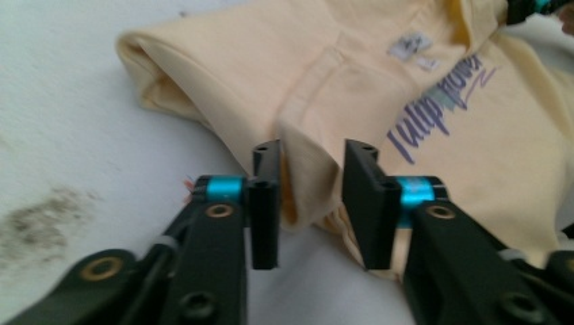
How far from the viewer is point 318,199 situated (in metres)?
0.107

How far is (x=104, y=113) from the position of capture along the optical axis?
0.140m

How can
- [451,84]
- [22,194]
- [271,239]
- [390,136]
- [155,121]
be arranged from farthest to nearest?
[451,84]
[390,136]
[155,121]
[22,194]
[271,239]

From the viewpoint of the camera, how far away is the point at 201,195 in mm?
81

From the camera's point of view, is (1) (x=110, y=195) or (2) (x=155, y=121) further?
(2) (x=155, y=121)

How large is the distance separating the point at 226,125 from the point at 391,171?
0.311 ft

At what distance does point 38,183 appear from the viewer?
114 mm

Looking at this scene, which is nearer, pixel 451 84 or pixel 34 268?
pixel 34 268

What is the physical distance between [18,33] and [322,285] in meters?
0.199

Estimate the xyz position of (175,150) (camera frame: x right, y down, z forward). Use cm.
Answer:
(-5.3, -0.5, 13.9)

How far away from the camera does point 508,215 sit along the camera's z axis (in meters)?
0.164

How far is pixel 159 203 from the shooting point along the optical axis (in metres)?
0.122

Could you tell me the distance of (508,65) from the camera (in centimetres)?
28.2

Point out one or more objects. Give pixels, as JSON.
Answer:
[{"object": "shirt", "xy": [408, 69]}]

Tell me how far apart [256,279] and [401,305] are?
6.4 centimetres

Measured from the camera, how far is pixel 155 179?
0.420 ft

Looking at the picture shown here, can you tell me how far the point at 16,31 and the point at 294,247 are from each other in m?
0.182

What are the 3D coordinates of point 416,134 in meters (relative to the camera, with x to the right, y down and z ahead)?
(0.082, -0.018, 0.187)
